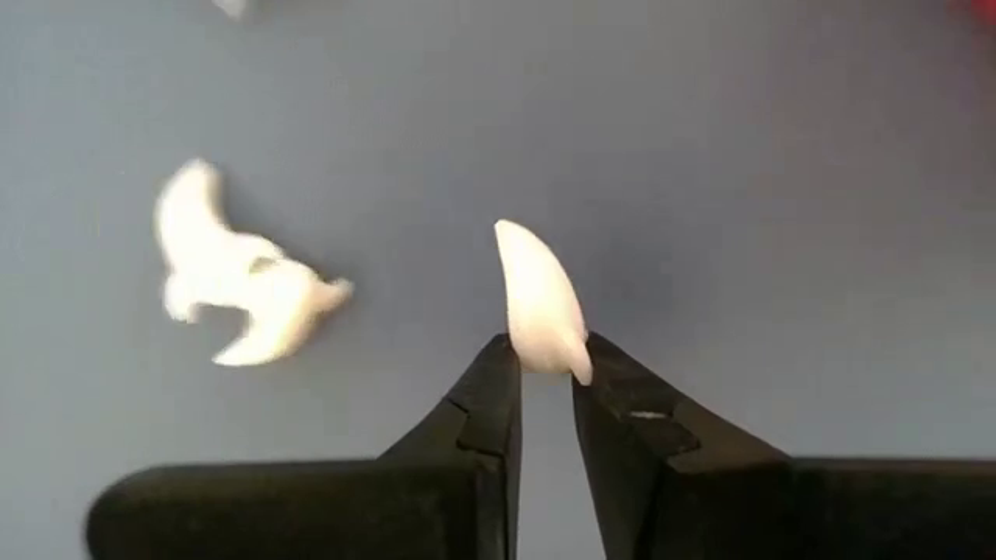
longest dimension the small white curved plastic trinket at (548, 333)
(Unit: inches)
1.1 inches

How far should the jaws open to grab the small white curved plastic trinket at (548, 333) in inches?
0.5 inches

